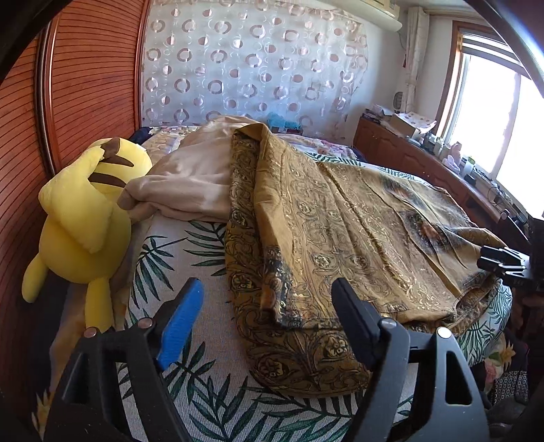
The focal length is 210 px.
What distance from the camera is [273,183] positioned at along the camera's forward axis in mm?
233

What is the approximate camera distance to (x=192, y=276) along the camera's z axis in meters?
0.162

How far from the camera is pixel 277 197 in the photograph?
220 millimetres

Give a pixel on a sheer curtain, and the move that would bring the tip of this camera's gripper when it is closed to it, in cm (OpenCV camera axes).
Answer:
[251,61], offset (-12.8, -148.4, 126.9)

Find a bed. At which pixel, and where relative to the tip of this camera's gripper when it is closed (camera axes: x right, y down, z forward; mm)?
(190, 384), offset (-48, 64, -31)

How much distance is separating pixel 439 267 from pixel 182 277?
308 mm

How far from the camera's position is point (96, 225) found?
0.266 metres

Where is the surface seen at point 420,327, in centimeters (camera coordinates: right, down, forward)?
(13.7, 8.9, 13.4)

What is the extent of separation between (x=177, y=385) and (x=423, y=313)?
0.204 meters

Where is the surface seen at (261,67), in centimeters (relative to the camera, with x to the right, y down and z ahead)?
(-4.4, -141.5, 144.9)

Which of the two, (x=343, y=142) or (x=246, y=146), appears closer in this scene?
(x=246, y=146)

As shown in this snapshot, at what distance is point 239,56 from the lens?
135.2 centimetres

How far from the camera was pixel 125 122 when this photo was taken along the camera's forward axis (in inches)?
28.97

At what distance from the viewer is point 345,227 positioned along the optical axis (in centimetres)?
23.6

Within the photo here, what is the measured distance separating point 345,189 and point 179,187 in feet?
0.787

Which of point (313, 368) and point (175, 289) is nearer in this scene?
point (313, 368)

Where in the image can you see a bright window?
[490,112]

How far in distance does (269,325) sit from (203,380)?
0.059 meters

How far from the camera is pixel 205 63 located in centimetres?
134.5

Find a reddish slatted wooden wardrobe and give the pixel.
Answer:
[91, 68]

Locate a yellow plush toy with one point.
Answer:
(81, 217)

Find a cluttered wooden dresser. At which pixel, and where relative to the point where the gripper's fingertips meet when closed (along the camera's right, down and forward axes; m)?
[408,153], offset (1.169, -0.656, 1.238)

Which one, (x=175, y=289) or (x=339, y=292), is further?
(x=175, y=289)
